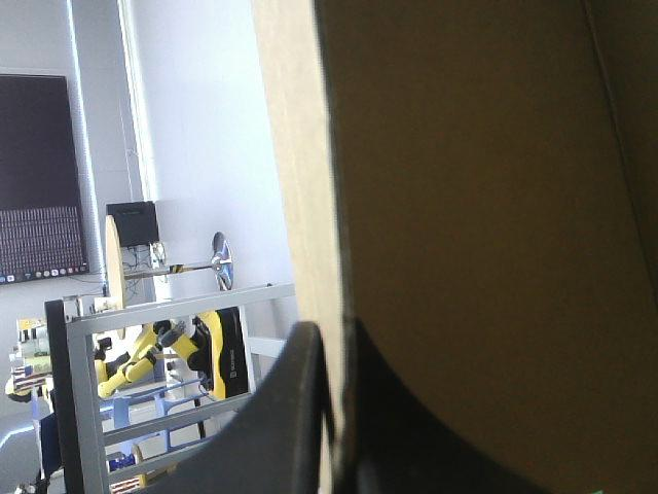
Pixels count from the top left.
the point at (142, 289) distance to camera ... 3.69m
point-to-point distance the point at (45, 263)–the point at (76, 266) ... 0.19m
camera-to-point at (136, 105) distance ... 3.80m
